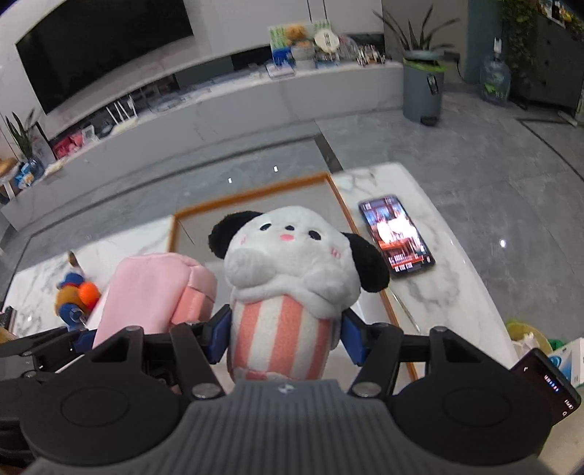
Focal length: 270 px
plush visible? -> Yep.
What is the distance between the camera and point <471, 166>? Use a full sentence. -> The distance from the camera to point <471, 166> comes out to 106.8 cm.
